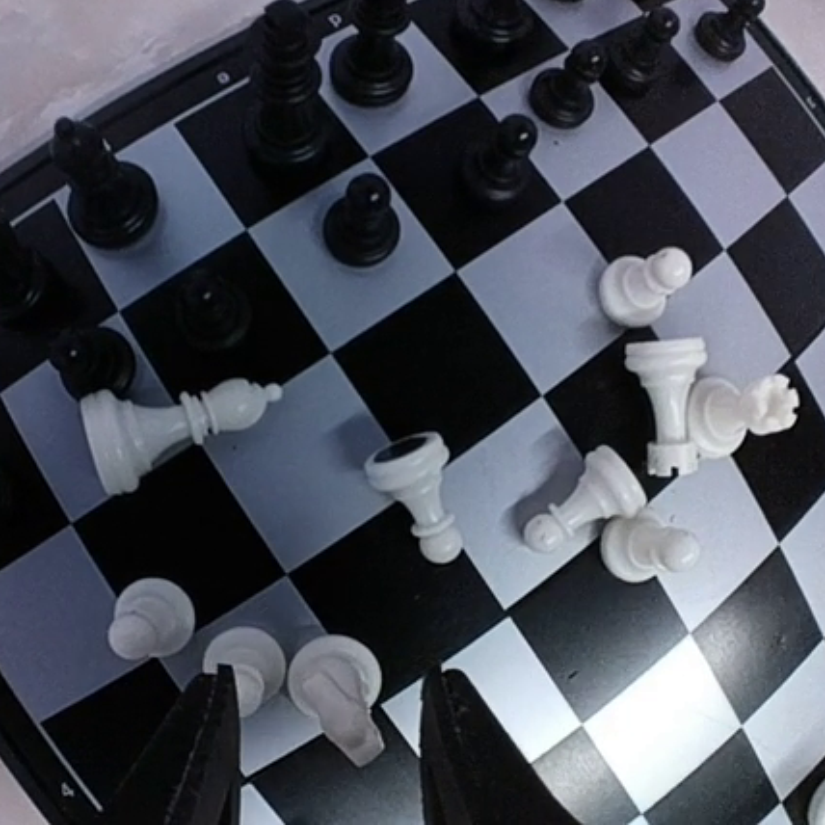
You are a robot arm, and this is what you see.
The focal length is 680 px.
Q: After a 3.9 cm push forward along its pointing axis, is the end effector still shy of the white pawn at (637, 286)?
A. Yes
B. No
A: A. Yes
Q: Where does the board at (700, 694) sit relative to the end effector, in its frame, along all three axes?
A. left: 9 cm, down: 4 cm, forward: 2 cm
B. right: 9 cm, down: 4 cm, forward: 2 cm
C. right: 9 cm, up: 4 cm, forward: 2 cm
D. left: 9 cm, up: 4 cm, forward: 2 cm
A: B. right: 9 cm, down: 4 cm, forward: 2 cm
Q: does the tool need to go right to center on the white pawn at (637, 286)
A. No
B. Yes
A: B. Yes
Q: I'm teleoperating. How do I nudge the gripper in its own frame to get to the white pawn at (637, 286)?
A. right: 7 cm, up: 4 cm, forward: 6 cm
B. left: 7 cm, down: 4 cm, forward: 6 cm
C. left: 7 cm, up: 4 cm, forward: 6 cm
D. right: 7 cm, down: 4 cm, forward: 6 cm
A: A. right: 7 cm, up: 4 cm, forward: 6 cm
